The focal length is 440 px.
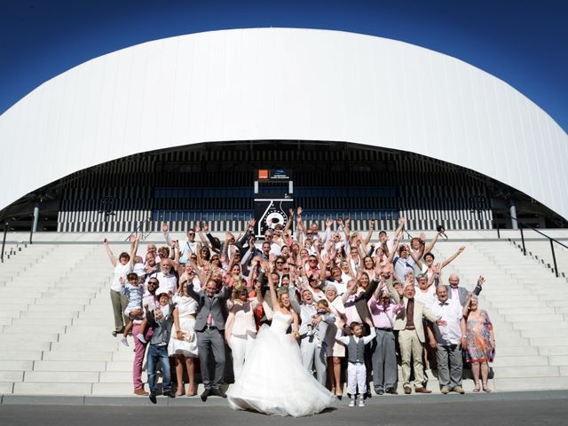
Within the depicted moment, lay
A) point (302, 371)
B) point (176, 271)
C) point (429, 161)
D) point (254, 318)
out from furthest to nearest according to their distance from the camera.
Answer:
point (429, 161) > point (176, 271) > point (254, 318) > point (302, 371)

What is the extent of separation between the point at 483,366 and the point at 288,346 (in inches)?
108

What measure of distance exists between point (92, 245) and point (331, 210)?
39.4 feet

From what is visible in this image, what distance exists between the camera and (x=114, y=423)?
427cm

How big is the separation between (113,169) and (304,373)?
2008 cm

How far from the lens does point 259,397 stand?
15.7 ft

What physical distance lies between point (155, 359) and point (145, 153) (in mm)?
16334

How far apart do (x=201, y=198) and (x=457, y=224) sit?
13.0 metres

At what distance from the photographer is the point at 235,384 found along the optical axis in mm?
5035

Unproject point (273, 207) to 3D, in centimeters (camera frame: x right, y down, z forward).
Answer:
(-42, -24, 1842)

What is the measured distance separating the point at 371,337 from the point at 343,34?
18967mm

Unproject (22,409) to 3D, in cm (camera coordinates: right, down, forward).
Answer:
(-294, 221, 498)

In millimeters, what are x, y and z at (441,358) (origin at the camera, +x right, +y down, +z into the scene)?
(2099, 1945, 5898)

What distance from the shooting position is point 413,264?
315 inches

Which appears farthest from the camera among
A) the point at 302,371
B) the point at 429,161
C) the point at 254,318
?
the point at 429,161

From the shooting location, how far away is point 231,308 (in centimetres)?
587

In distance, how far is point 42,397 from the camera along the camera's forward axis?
18.2ft

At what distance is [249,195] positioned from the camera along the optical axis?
2230cm

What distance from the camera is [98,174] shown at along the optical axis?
22719mm

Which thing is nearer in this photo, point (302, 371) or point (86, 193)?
point (302, 371)

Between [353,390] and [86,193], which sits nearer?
[353,390]

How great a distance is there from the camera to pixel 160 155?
2195 centimetres

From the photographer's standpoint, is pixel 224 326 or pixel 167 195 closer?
pixel 224 326
